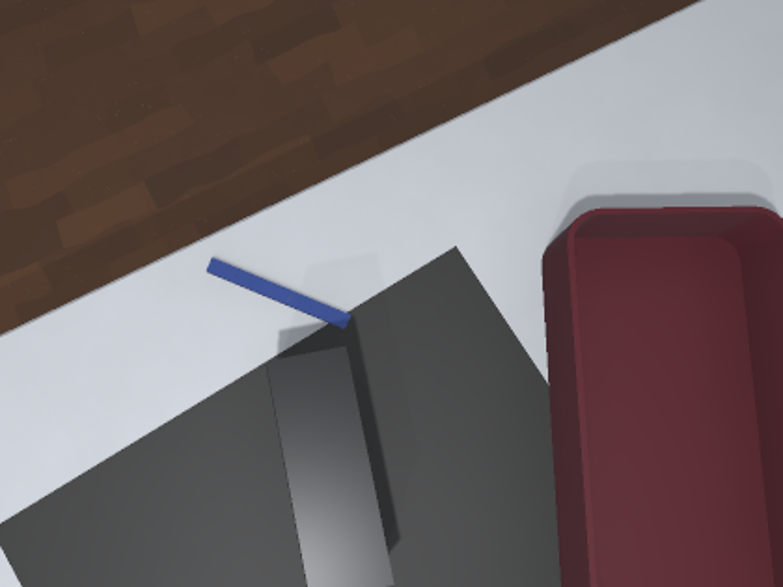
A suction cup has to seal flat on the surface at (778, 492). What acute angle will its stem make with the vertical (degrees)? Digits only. 90
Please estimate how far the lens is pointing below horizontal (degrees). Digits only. 77
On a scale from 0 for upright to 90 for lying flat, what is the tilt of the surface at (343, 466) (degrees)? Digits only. 90
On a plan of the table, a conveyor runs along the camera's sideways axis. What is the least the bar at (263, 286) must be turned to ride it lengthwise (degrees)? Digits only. 22
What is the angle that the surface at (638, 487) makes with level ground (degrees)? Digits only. 0
